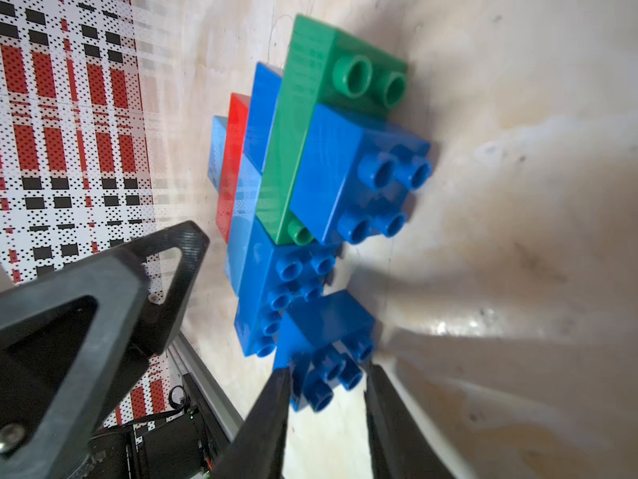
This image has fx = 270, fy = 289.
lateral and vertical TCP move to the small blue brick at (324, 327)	left 0.000 m; up 0.017 m
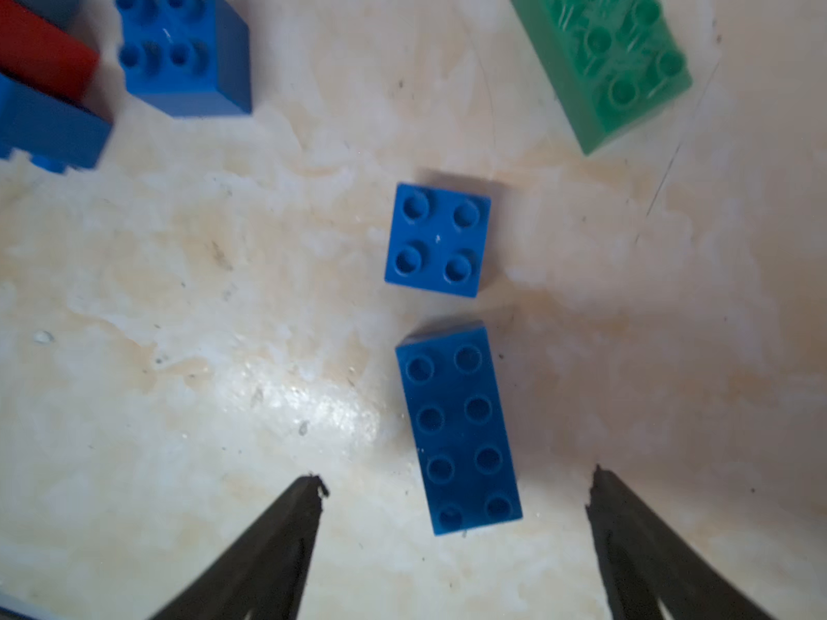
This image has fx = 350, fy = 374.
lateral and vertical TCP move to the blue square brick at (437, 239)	left 0.005 m; up 0.054 m
